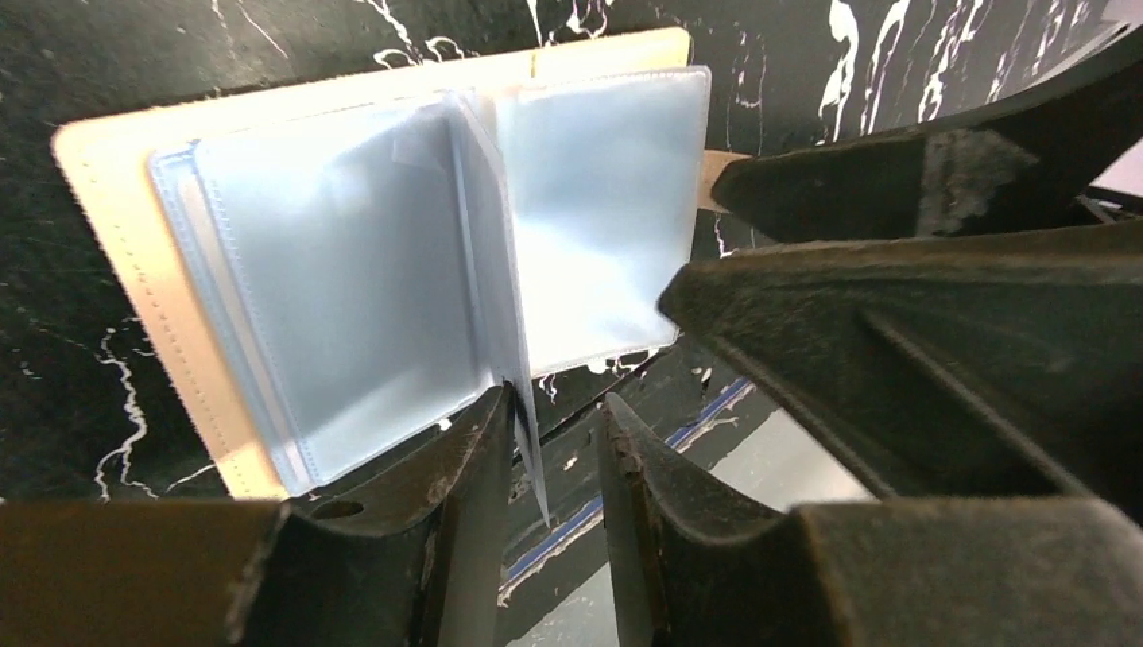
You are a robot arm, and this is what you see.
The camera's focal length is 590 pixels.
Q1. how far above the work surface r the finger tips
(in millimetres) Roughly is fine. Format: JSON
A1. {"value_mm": 39}

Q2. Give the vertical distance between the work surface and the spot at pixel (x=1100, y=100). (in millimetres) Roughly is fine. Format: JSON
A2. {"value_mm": 91}

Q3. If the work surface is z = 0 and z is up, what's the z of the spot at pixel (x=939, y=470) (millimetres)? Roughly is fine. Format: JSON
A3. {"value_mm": 114}

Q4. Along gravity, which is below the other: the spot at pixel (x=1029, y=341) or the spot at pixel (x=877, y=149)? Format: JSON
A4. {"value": "spot at pixel (x=877, y=149)"}

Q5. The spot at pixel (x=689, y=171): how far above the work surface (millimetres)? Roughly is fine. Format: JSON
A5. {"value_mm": 18}

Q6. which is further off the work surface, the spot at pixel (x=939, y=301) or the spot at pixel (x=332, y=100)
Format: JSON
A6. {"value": "spot at pixel (x=939, y=301)"}

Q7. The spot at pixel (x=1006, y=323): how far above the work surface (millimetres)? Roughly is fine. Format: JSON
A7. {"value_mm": 112}

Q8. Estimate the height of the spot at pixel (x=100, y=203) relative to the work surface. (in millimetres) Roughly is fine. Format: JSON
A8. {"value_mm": 0}

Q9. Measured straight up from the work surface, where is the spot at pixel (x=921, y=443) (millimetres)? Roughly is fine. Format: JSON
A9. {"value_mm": 110}

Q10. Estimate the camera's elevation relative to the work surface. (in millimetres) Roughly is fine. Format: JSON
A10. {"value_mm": 135}

